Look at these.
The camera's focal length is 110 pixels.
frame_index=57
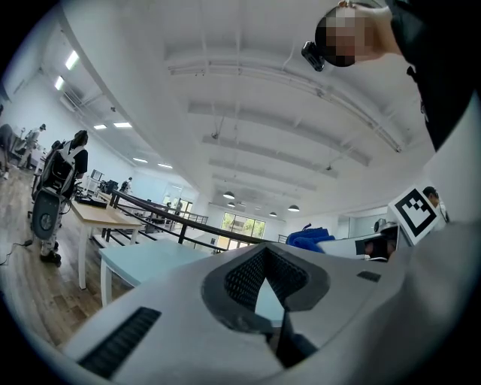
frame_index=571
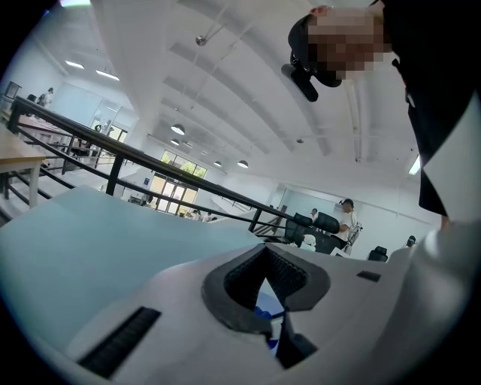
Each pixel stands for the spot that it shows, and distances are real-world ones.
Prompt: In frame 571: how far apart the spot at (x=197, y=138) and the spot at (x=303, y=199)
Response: 22.1 ft.

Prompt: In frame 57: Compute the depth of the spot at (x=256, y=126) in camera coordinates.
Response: 9.9 ft.

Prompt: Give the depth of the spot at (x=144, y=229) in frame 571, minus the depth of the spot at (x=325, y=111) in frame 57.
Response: -4.9 ft.

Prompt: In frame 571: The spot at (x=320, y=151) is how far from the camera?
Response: 12.1 ft.

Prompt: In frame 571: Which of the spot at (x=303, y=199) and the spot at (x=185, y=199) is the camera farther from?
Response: The spot at (x=185, y=199).

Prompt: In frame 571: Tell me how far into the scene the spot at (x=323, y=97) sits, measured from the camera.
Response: 6.0 ft.

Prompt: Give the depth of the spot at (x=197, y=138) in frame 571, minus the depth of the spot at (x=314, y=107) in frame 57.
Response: 14.4 ft.

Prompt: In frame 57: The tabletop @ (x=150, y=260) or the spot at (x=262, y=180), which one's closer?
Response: The tabletop @ (x=150, y=260).

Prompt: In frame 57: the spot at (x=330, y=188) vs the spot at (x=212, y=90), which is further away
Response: The spot at (x=330, y=188).

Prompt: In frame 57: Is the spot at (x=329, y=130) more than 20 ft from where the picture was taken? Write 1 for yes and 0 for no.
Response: 0

